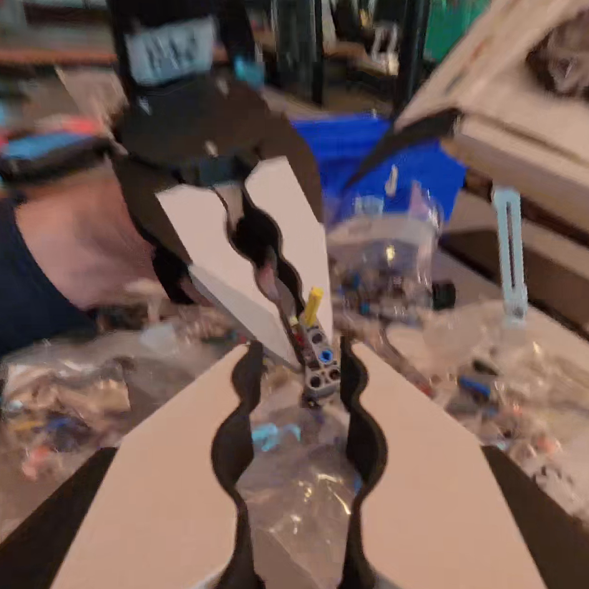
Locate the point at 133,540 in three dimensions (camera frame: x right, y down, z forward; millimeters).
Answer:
(-24, 37, 69)

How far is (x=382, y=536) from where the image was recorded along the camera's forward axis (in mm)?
70

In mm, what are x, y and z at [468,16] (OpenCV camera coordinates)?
(866, -1312, 2806)

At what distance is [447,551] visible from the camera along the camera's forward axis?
67 mm

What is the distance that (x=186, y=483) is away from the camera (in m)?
0.08

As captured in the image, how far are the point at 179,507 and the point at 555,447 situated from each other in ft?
1.06

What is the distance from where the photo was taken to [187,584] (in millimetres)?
62

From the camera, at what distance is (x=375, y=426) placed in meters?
0.10

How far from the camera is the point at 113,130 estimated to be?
259 mm

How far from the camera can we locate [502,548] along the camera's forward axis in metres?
0.07

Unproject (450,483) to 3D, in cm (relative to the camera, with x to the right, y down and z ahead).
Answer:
(2.7, 3.3, 8.1)

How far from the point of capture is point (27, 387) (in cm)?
32.5

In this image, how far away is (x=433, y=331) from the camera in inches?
18.45
